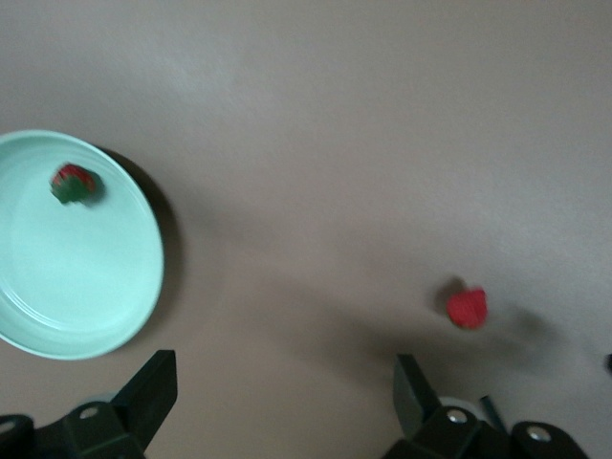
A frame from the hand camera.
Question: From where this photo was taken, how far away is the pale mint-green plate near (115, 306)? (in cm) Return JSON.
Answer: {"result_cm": 33.7}

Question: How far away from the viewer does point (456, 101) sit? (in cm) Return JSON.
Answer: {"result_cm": 29.1}

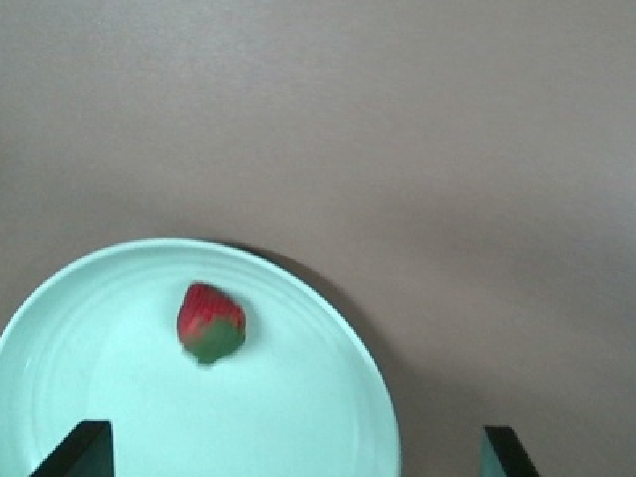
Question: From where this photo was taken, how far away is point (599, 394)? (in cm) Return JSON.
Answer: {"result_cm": 28.9}

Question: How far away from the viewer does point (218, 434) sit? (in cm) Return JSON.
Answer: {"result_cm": 31.3}

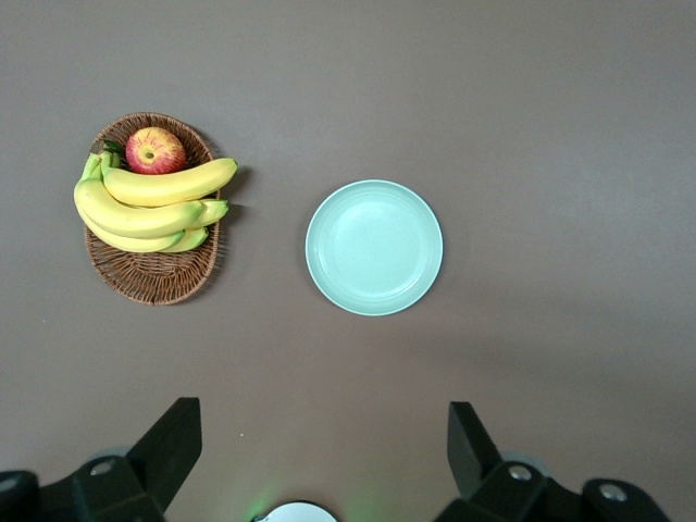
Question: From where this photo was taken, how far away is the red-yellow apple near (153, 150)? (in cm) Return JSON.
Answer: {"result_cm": 56.1}

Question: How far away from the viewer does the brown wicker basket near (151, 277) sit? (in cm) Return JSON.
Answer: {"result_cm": 65.4}

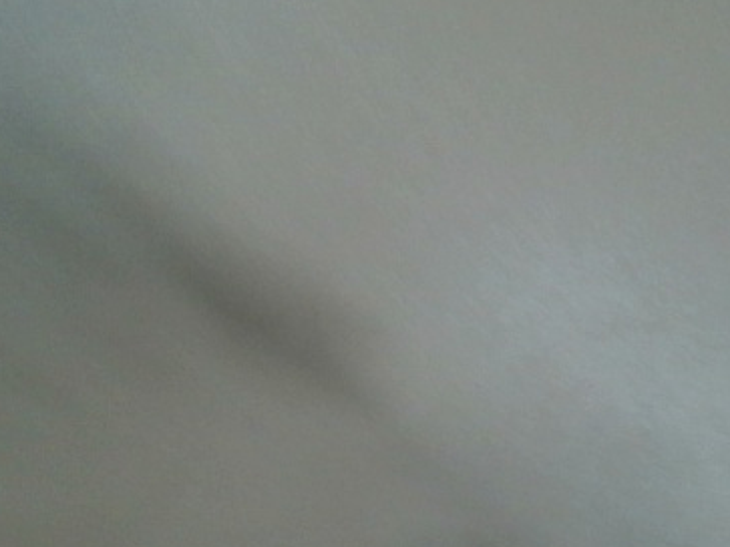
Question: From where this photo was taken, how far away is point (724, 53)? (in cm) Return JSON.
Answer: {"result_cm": 25.1}

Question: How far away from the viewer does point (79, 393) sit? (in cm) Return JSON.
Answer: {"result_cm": 24.8}

